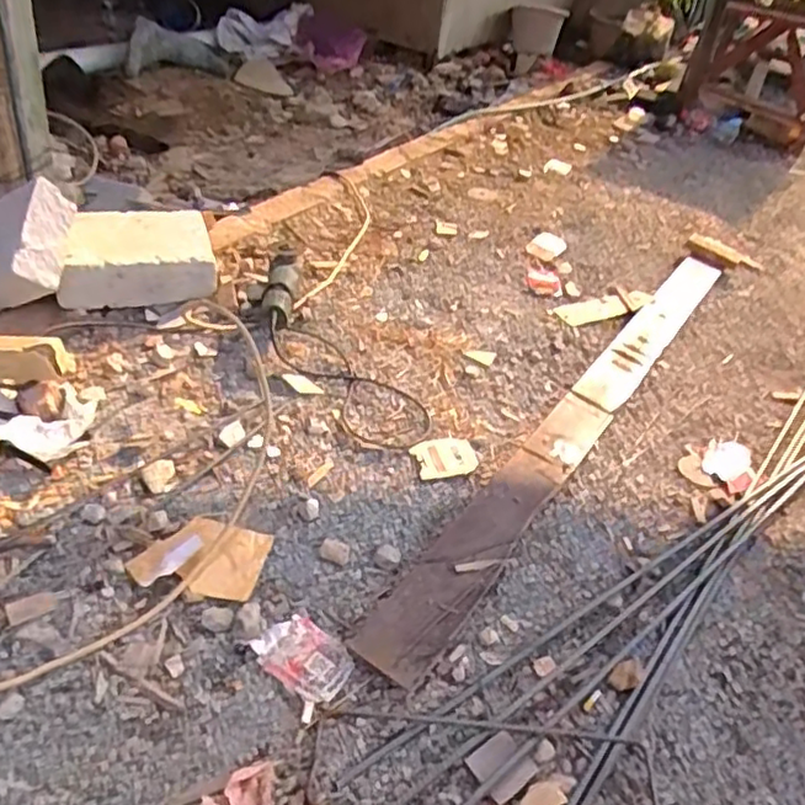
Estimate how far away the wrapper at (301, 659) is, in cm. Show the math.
Edge pixels: (266, 630), (340, 690)
Physical span ≈ 11.4 cm
Apparent span = sqrt((340 - 266)^2 + (690 - 630)^2) = 95 px
Focal length ≈ 700 px
Depth = focal length * physical span / apparent span = 700 * 11.4 / 95 = 84.0 cm
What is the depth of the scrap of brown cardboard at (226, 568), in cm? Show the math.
Edge pixels: (127, 562), (252, 593)
Physical span ≈ 17.1 cm
Apparent span = sqrt((252 - 127)^2 + (593 - 562)^2) = 129 px
Depth = focal length * physical span / apparent span = 700 * 17.1 / 129 = 92.8 cm
